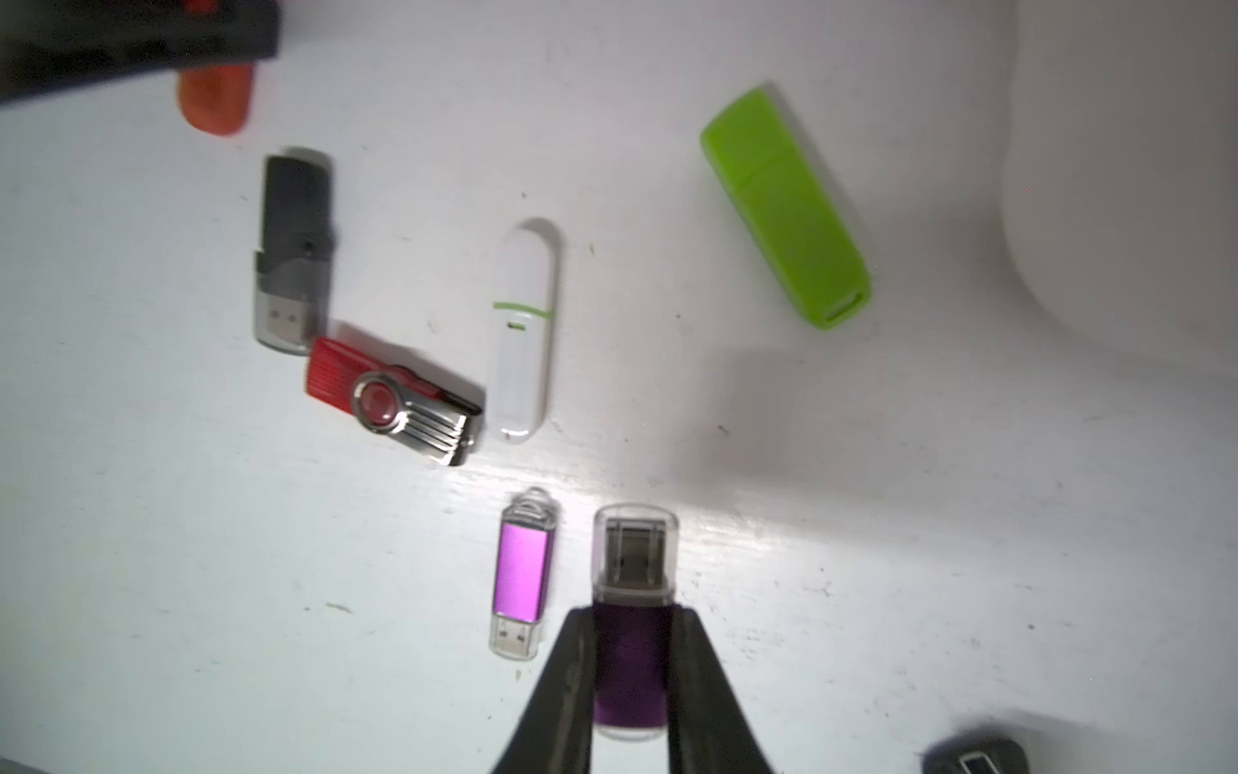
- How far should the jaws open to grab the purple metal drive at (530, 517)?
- Approx. 0.6 in.
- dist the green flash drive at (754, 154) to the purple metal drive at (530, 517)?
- Approx. 4.4 in.
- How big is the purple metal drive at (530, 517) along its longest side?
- Approx. 2.2 in.
